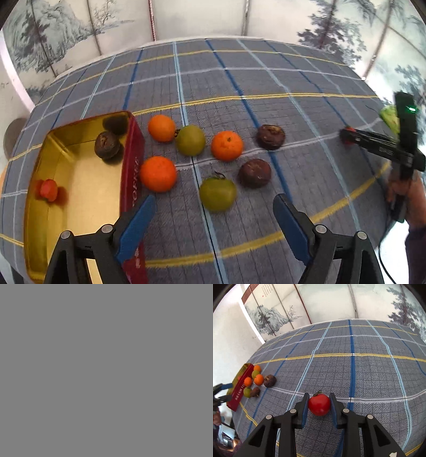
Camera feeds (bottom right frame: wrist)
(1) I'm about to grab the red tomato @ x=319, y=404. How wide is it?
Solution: 0.031 metres
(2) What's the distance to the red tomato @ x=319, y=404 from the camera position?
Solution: 0.100 metres
